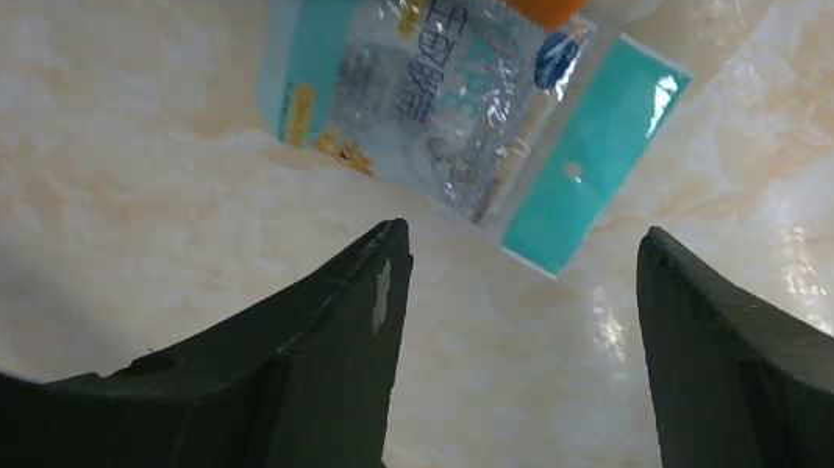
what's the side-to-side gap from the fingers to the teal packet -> 0.006 metres left
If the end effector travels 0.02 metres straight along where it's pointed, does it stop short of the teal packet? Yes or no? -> yes
